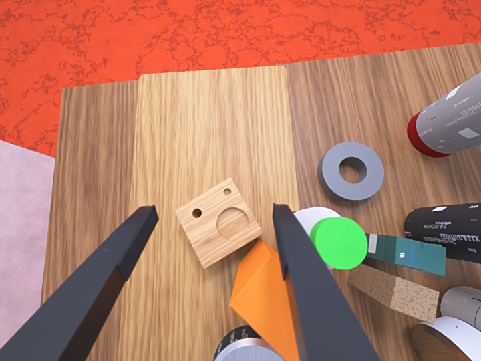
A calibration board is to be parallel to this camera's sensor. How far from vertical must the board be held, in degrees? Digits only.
78

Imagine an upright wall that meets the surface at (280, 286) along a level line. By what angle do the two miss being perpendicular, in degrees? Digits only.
0

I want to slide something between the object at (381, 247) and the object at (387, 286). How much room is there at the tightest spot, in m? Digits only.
0.009

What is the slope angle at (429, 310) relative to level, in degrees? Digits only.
0

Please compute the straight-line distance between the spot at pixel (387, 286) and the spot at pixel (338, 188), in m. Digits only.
0.102

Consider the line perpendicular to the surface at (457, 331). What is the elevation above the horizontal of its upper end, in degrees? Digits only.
12

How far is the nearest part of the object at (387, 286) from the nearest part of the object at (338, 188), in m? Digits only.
0.067

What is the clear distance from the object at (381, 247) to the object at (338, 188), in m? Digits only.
0.036

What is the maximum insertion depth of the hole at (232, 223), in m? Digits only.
0.005

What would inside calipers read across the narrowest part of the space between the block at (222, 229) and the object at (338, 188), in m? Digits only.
0.092

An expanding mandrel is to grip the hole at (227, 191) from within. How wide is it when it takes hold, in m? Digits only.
0.008

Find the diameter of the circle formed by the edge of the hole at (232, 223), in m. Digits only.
0.033

